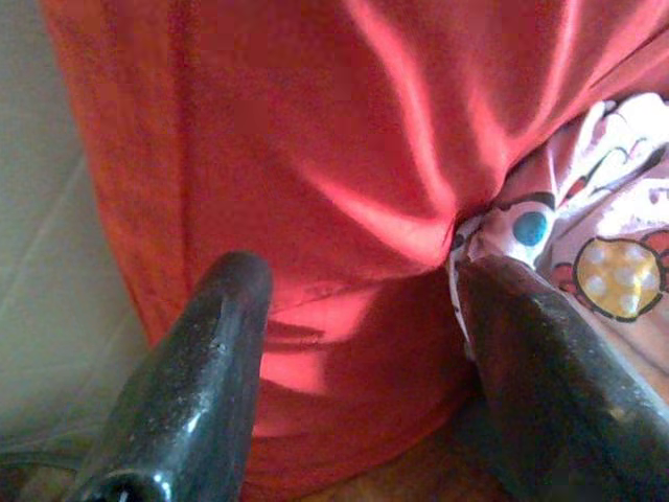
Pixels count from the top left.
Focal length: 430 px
**Question:** Of point column 344, row 382 and point column 93, row 258, which lies nearer to the camera? Use a full sentence.
**Answer:** From the camera's viewpoint, the closer of point column 344, row 382 and point column 93, row 258 is point column 93, row 258.

**Question:** Does point column 65, row 265 or point column 561, row 259 sit farther from the camera? Use a full sentence.
**Answer:** Of the two, point column 65, row 265 and point column 561, row 259, the farther is point column 561, row 259.

**Question:** the depth at point column 92, row 291 in inches? Tell me briefly.
**Answer:** The depth of point column 92, row 291 is 13.1 inches.

**Question:** Estimate the distance from the camera to point column 306, row 361. (in inches) Use a full sentence.
**Answer:** The distance from the camera to point column 306, row 361 is 14.2 inches.

**Question:** Give me the depth of point column 499, row 215. (in inches) Use a full sentence.
**Answer:** From where the picture was taken, point column 499, row 215 is about 13.7 inches away.

**Question:** How distant is point column 344, row 382 from point column 561, row 259 in inches? Use a full sentence.
**Answer:** A straight line from point column 561, row 259 to point column 344, row 382 would be 9.0 inches long.

**Question:** How far is point column 92, row 291 to point column 93, row 258 in inches? Use a full sentence.
**Answer:** The real-world distance between point column 92, row 291 and point column 93, row 258 is approximately 1.5 inches.

